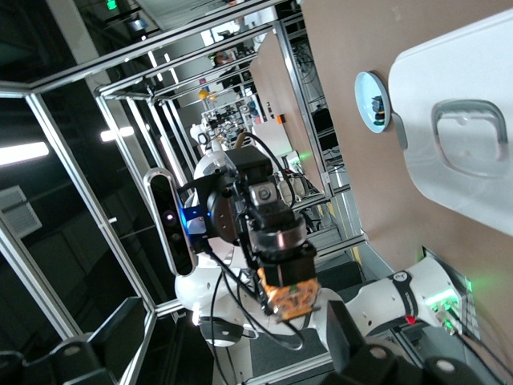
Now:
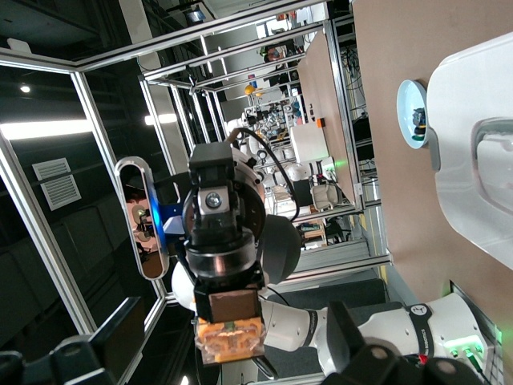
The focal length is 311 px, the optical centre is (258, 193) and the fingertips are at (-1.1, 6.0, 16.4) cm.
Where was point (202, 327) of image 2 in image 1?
[273, 293]
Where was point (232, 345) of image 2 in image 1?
[296, 303]
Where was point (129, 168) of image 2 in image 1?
[158, 177]
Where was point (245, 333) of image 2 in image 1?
[305, 292]
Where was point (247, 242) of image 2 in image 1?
[300, 222]
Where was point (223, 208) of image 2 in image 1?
[273, 198]
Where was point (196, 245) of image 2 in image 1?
[265, 227]
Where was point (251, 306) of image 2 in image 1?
[309, 270]
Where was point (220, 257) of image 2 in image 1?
[283, 235]
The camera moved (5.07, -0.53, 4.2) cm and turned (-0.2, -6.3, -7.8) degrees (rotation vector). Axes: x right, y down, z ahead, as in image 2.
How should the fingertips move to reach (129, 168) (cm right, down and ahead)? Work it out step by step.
Same point in image 1: (158, 177)
Lens distortion: small
Without the rotation = (158, 177) rotated by (0.2, 6.3, 7.8) degrees = (198, 166)
Parallax in x = 198 - 129 = 69 px
Pixels from centre = 198 - 258 = -60 px
Depth = (focal length * move right - pixels from centre * move ahead) / parallax = (311 * 5.07 - (-60) * 4.2) / 69 = (1576.77 - (-252)) / 69 = 1828.77 / 69 = 26.5 cm
Right of the camera = (x - centre x) * depth / focal length = (129 - 258) * 26.5 / 311 = -11.0 cm
Down from the camera = (y - centre y) * depth / focal length = (168 - 193) * 26.5 / 311 = -2.1 cm
Offset = (right, down, depth) - fingertips = (-11.0, -2.1, 26.5) - (-1.1, 6.0, 16.4) = (-9.9, -8.1, 10.1) cm
Would the fingertips close on that exact spot? no
